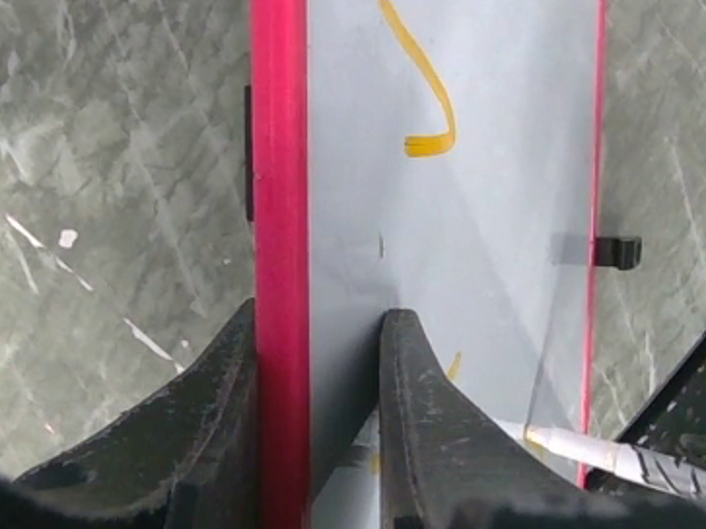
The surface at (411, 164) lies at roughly 151 mm from the camera.
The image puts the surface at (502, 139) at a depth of 213 mm.
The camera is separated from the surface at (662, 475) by 240 mm.
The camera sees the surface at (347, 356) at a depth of 130 mm.
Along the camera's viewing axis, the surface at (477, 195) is 193 mm out.
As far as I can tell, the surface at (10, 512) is 41 mm from the camera.
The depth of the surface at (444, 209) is 171 mm.
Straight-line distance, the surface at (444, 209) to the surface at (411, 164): 22 mm.
